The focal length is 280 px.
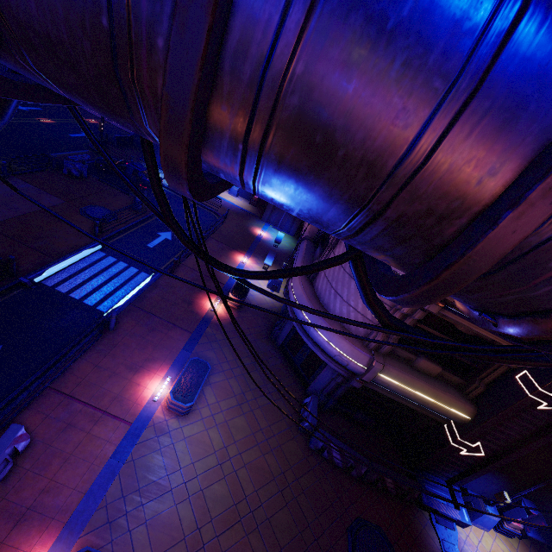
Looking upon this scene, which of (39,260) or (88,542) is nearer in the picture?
(88,542)

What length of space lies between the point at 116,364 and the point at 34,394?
8.58 ft

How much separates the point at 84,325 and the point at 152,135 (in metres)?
13.4

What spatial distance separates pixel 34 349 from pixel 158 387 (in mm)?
4855

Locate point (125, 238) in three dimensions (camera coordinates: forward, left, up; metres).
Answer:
(18.22, 9.93, 2.48)

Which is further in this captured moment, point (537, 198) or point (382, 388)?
point (382, 388)

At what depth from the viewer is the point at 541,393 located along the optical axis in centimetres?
989

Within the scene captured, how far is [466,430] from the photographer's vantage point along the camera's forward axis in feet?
38.1

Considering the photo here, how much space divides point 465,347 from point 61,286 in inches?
634

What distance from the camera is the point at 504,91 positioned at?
1.08 meters

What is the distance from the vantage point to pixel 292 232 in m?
30.3

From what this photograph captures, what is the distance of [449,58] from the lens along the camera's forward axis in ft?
3.49

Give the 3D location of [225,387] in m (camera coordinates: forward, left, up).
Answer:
(12.66, 2.32, -5.12)

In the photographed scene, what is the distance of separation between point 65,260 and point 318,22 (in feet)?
57.2

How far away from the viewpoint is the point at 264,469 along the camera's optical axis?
1066cm

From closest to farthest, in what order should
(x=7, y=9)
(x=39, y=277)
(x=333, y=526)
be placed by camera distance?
1. (x=7, y=9)
2. (x=333, y=526)
3. (x=39, y=277)

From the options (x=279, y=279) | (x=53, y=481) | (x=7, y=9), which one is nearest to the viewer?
(x=7, y=9)

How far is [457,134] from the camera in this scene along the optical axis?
116 centimetres

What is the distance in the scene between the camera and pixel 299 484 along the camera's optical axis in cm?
1079

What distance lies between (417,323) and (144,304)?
1301 centimetres

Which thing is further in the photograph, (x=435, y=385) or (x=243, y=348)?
(x=243, y=348)

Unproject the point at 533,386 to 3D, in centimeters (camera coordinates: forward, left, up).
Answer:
(1003, -936, -403)

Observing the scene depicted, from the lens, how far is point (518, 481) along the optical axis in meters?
13.0
